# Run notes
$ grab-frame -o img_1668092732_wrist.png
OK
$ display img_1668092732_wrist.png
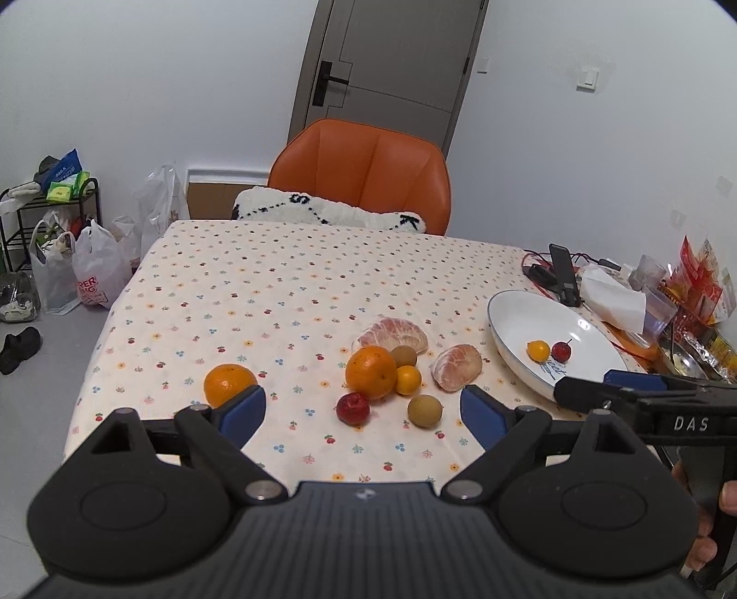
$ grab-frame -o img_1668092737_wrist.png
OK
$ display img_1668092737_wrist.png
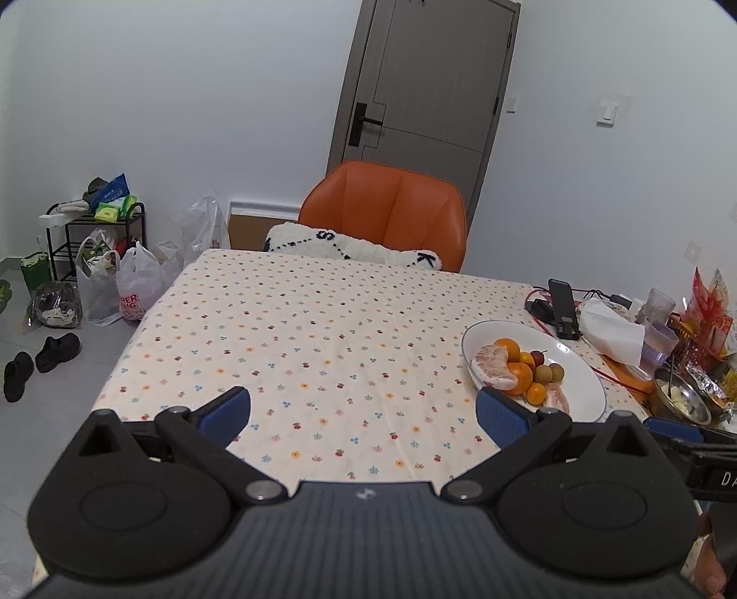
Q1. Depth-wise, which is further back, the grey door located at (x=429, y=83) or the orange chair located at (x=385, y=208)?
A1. The grey door.

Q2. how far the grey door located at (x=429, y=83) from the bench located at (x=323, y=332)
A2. 165.9 cm.

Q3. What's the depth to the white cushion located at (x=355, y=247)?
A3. 89.0 cm.

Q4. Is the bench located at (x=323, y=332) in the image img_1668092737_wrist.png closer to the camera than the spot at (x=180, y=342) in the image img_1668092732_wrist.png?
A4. No.

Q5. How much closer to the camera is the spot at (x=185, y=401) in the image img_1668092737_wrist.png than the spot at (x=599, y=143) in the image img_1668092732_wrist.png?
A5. 60.7 cm.

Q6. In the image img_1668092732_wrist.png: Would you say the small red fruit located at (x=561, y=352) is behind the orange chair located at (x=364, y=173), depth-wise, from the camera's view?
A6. No.

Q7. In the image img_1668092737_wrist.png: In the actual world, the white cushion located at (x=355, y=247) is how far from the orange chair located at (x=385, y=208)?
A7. 17.1 cm.

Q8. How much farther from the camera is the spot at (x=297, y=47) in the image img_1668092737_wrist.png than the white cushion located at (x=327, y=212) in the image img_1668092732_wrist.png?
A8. 51.8 cm.

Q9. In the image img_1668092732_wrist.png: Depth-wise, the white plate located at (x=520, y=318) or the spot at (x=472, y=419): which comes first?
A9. The spot at (x=472, y=419).

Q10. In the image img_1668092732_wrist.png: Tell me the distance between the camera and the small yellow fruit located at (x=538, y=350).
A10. 35.5 cm.

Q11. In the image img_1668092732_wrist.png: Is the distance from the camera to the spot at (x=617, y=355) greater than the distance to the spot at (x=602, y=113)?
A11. No.

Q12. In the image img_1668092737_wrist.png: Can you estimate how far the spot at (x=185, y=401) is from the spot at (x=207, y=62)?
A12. 175.6 cm.

